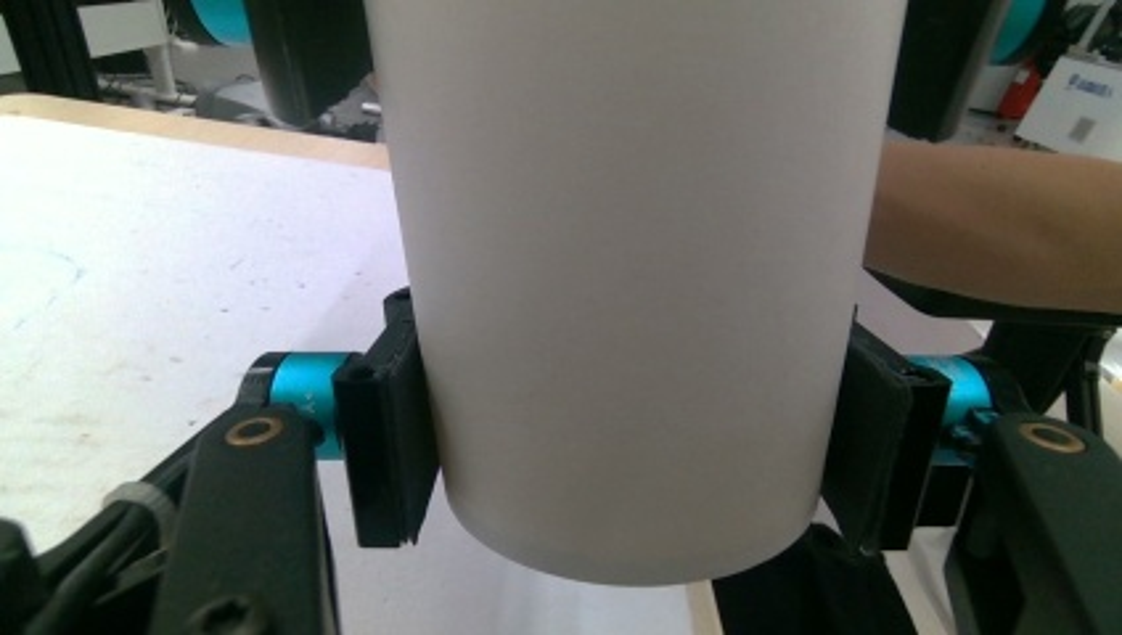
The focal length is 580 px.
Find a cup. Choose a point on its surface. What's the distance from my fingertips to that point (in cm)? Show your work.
Where the fingertips would meet: pixel (613, 349), depth ≈ 11.2 cm
Cup: pixel (623, 265), depth ≈ 6.1 cm
Forward = object depth - fingertip depth = 6.1 - 11.2 = -5.1 cm
Right of the fingertips ≈ -0.4 cm
Down from the fingertips ≈ -1.2 cm
Straight-line distance = √(forward² + right² + down²) = √((-5.1)² + (-0.4)² + (-1.2)²) = 5.3 cm
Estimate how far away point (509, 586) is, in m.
0.198
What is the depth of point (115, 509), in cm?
6.4
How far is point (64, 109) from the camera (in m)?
0.500
